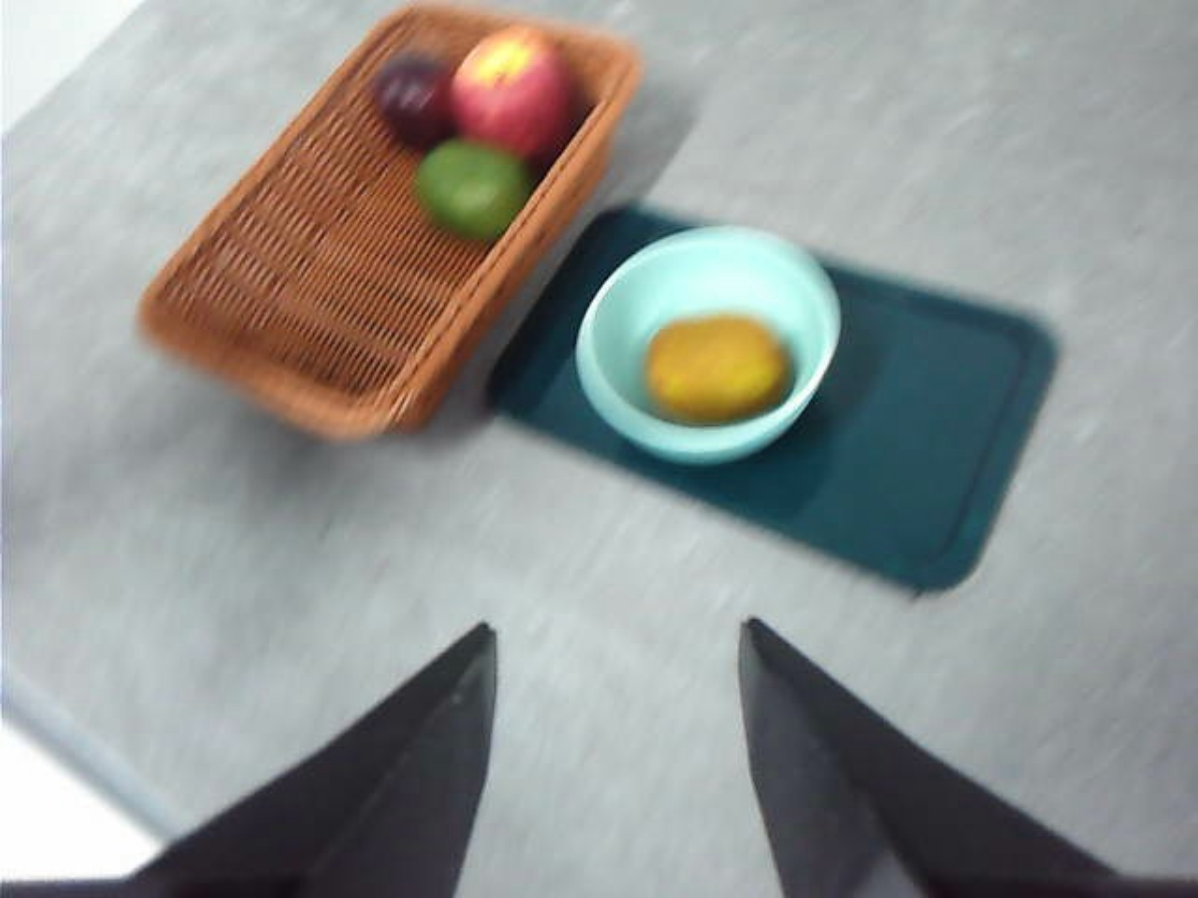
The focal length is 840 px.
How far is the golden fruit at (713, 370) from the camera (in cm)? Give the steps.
Physical span ≈ 7.1 cm
Edges: (644, 370), (790, 370)
Span in the image = 790 - 644 = 146 px
Depth = focal length * physical span / span in the image = 840 * 7.1 / 146 = 40.8 cm
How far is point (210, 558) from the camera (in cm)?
45.8
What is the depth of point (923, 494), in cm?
39.8
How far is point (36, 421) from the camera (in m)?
0.528
